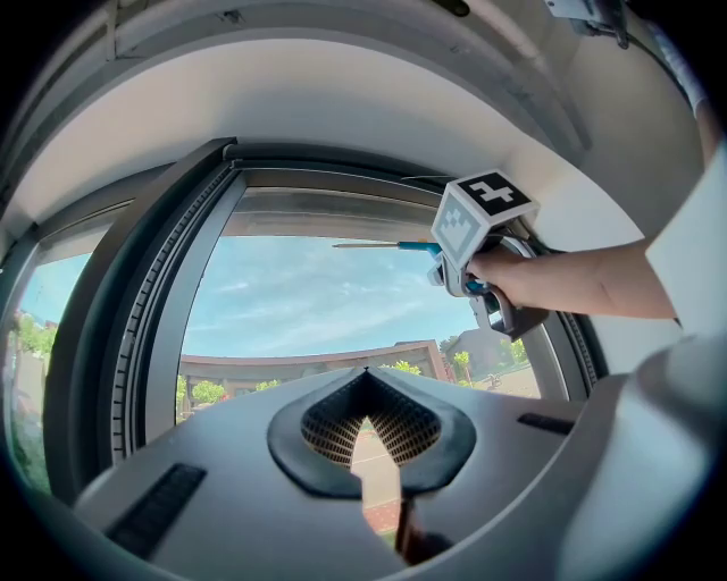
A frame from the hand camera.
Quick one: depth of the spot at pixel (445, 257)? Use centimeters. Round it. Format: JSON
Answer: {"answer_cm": 18}
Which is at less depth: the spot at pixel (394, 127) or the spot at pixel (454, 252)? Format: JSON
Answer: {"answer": "spot at pixel (454, 252)"}
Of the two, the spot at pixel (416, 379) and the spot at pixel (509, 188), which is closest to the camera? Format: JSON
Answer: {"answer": "spot at pixel (416, 379)"}
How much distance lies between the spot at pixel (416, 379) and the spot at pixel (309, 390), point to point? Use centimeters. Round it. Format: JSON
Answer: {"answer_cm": 6}
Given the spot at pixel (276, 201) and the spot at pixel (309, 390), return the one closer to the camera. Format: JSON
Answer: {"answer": "spot at pixel (309, 390)"}
